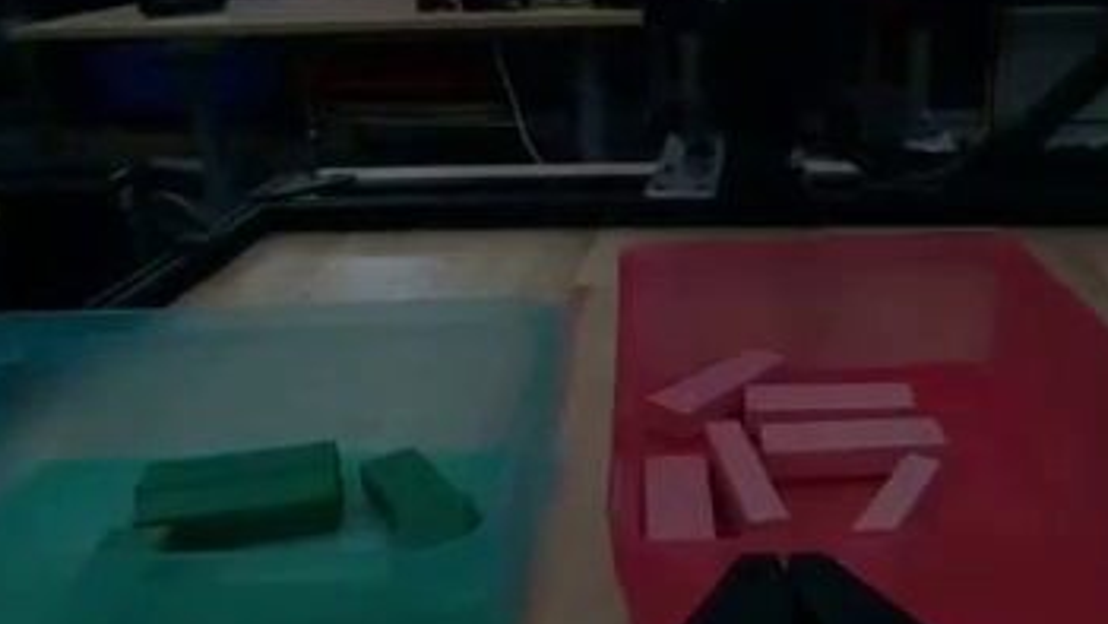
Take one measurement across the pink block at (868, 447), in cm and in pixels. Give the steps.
True span ≈ 7.4 cm
Edge pixels: (764, 451), (944, 445)
Apparent span = √((944 − 764)² + (451 − 445)²) = 180 px
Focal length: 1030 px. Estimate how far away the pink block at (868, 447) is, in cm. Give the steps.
Distance from the camera = focal length × true span ÷ apparent span = 1030 × 7.4 ÷ 180 = 42.3 cm
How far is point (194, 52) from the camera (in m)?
3.143
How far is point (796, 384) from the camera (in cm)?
46.8
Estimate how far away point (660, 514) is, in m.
0.382
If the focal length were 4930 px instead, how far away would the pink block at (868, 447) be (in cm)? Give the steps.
Distance from the camera = focal length × true span ÷ apparent span = 4930 × 7.4 ÷ 180 = 202.7 cm
